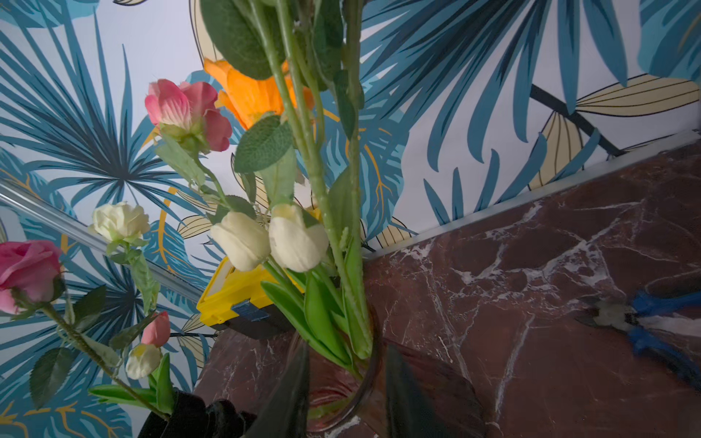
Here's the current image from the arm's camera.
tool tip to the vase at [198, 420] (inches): 17.5
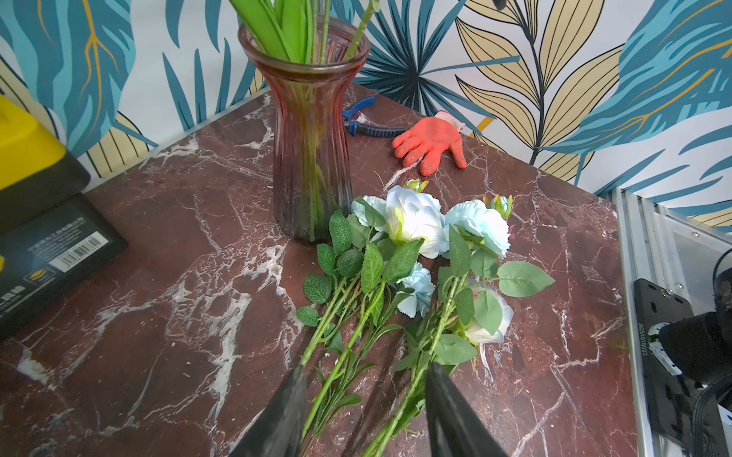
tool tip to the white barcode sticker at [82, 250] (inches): 13.0
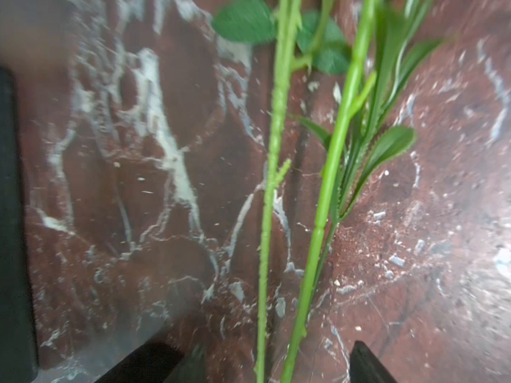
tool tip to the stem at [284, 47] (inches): 4.9
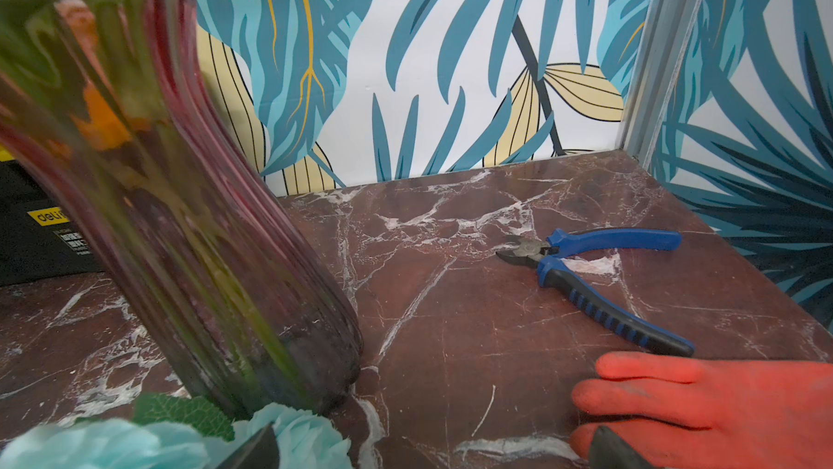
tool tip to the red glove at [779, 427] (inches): 7.6
